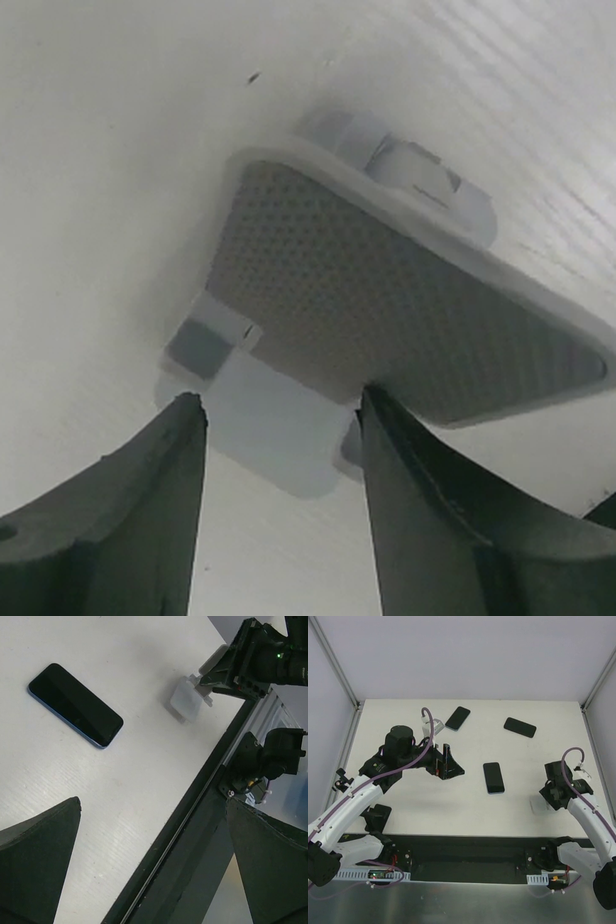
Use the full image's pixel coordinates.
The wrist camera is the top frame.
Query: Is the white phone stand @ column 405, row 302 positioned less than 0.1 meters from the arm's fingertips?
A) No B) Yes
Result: B
